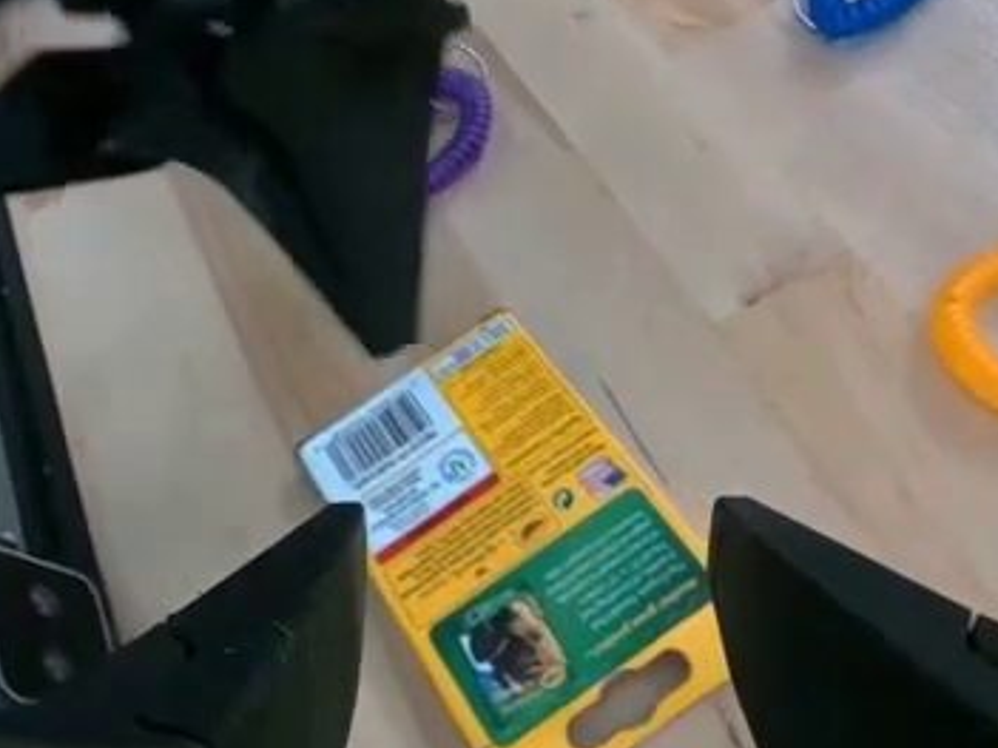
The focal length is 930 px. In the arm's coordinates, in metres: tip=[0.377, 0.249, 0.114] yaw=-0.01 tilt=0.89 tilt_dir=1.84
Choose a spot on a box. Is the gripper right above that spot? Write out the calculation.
Box: pixel (518, 558)
Going straight down, the gripper lands at: (686, 711)
Gap right in the picture: about -0.036 m
Gap up in the picture: about 0.037 m
Picture right, in the arm's axes = (cos(yaw), sin(yaw)) = (cos(-0.01), sin(-0.01)) = (1.000, -0.010)
Picture up, in the arm's axes = (-sin(yaw), cos(yaw)) = (0.010, 1.000)
Move = gap right * picture right + gap up * picture up = -0.036 * (1.000, -0.010) + 0.037 * (0.010, 1.000) = (-0.036, 0.037) m
Target = tip + move = (0.377, 0.249) + (-0.036, 0.037) = (0.341, 0.286) m
Distance to move = sqrt((-0.036)^2 + 0.037^2) = 0.052 m
Lined up (within 0.02 m)? 0.052 >= 0.02, so no
